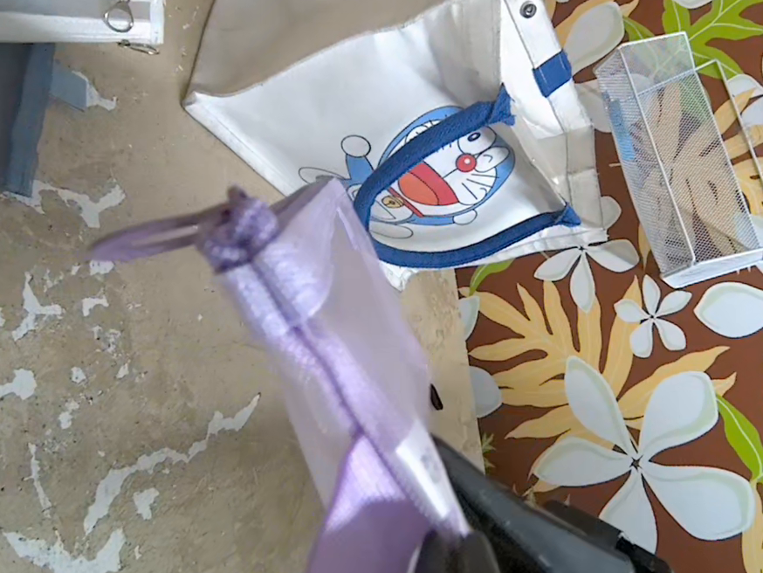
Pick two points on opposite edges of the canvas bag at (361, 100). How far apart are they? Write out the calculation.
True size ≈ 30.4 cm
Edge pixels: (232, 148), (552, 30)
Size in pixels = √((552 − 232)² + (148 − 30)²) = 341 px
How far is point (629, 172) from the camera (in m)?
0.73
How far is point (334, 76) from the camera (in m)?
0.41
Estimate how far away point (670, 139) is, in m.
0.80
